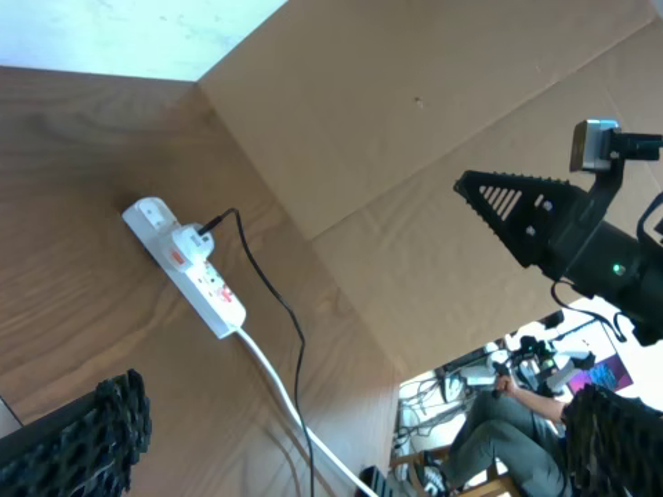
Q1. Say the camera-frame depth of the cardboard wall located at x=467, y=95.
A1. 0.828 meters.

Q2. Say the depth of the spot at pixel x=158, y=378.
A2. 0.494 meters.

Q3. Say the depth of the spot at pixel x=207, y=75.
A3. 0.944 meters.

